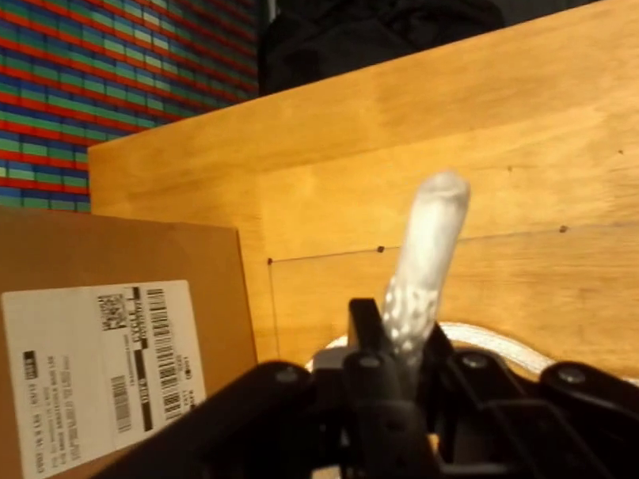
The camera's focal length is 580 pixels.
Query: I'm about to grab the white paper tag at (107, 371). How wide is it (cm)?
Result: 9.9 cm
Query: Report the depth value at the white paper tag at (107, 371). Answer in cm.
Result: 35.6 cm
